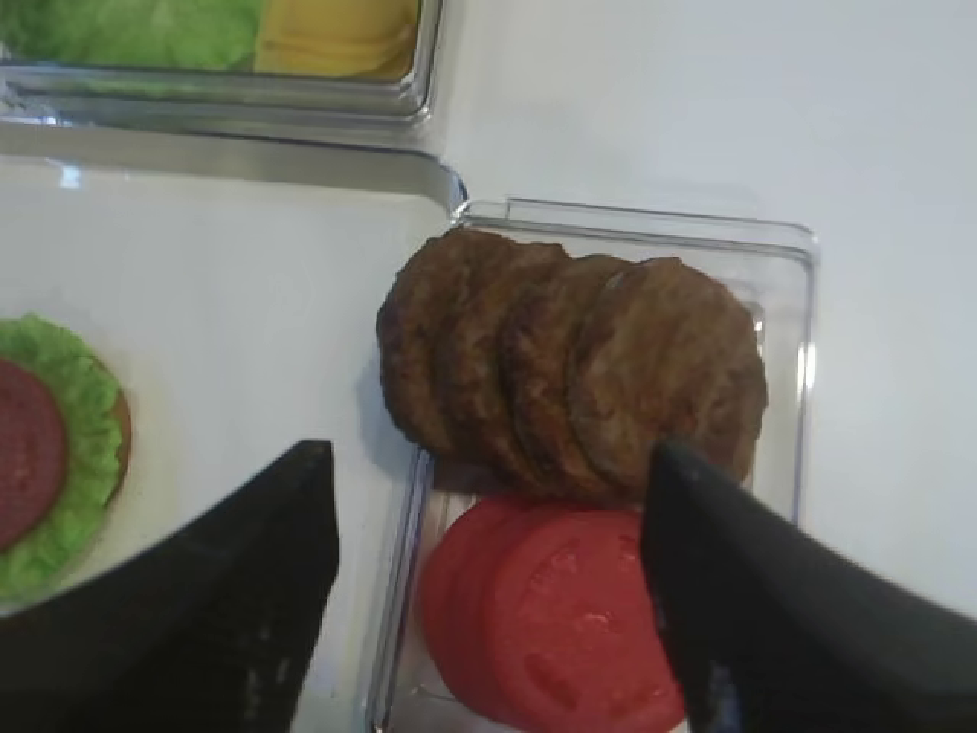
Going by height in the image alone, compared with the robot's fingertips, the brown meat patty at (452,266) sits higher.
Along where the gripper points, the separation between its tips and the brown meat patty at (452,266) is 144 mm.
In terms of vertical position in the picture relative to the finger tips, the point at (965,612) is further down.
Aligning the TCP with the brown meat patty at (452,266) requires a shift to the left.
